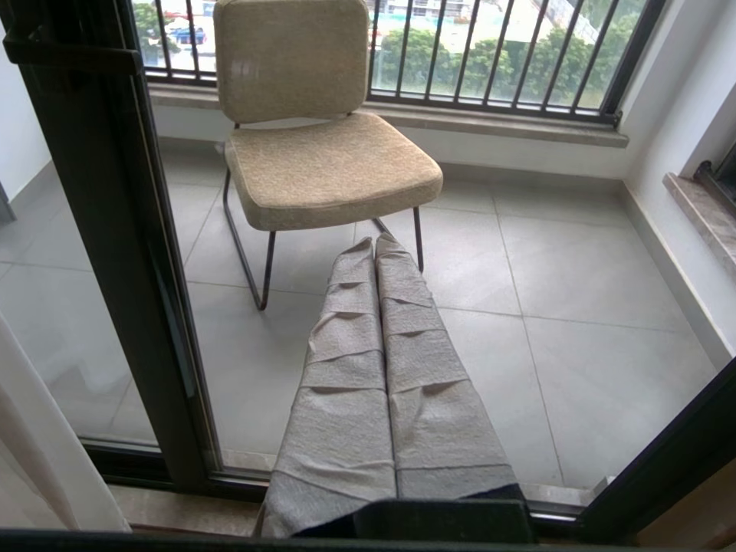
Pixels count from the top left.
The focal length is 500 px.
[request] Find the depth of the point at column 262, row 178.
[reply] 4.6 ft.
[request] How much distance separates the camera from the point at column 271, row 346?
[reply] 4.8 ft.
[request] Please tell me whether the point at column 146, row 322 or the point at column 554, row 246 is farther from the camera.
[reply] The point at column 554, row 246.
[request] What's the distance from my viewpoint to the point at column 628, row 342?
[reply] 5.3 ft.
[request] Give the depth of the point at column 654, row 290 relative to the camera.
[reply] 5.9 ft.
[request] Roughly how far is the point at column 554, row 246 from the point at column 654, row 290 in the actual scene?
[reply] 1.2 ft.
[request] distance camera the point at column 623, row 146
[reply] 6.9 ft.
